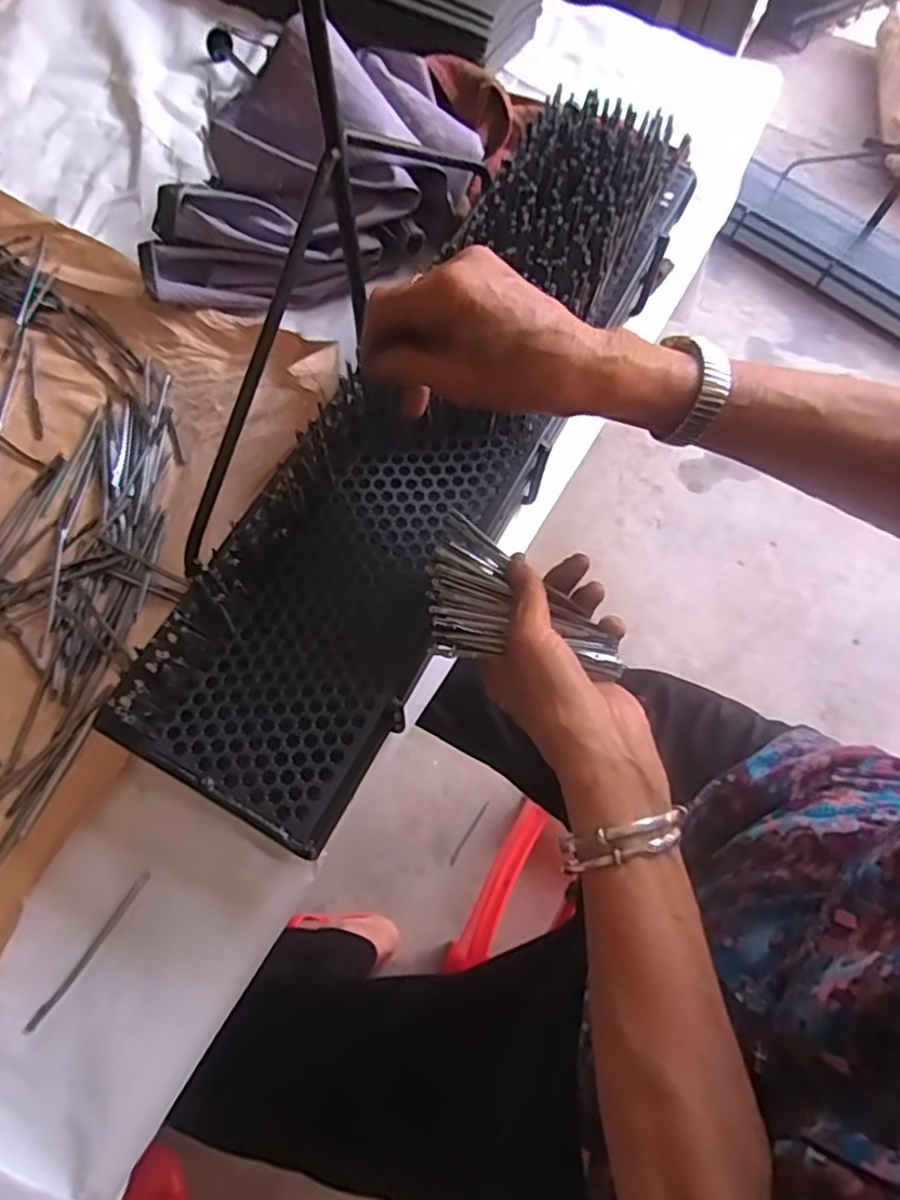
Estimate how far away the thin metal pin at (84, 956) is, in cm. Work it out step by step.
Endpoints: (149, 873), (25, 1035)
Physical size ≈ 12.7 cm
Size in the image = √((149 − 25)² + (1035 − 873)²) = 204 px
Focal length ≈ 660 px
Depth = focal length × physical size / size in the image = 660 × 12.7 / 204 = 41.1 cm
